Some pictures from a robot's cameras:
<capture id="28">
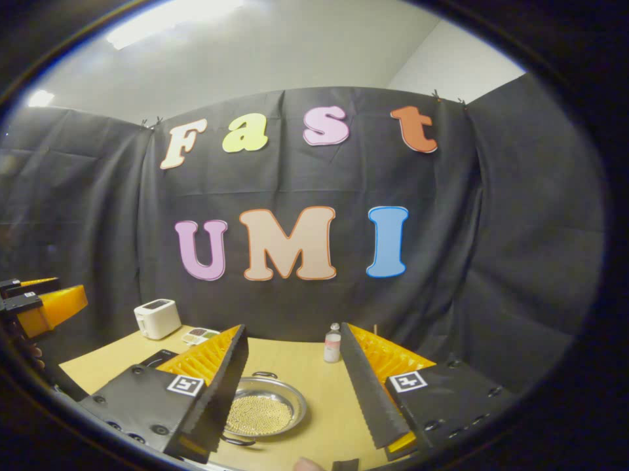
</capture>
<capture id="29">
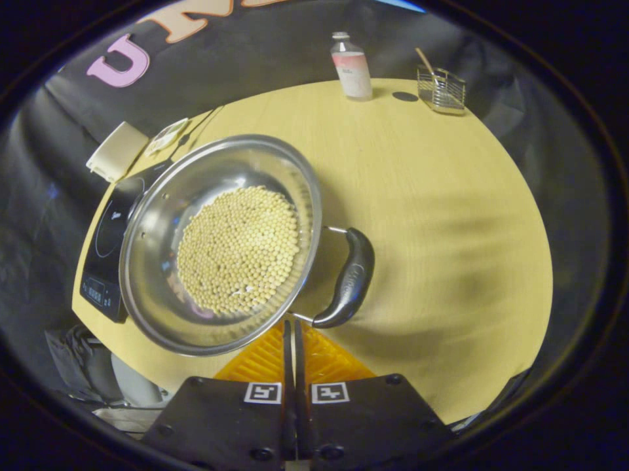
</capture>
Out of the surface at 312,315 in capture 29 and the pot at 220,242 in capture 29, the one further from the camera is the pot at 220,242 in capture 29.
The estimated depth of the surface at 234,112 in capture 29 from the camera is 42.2 centimetres.
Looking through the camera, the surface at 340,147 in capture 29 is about 27.7 centimetres away.
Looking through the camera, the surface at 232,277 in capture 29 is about 21.2 centimetres away.
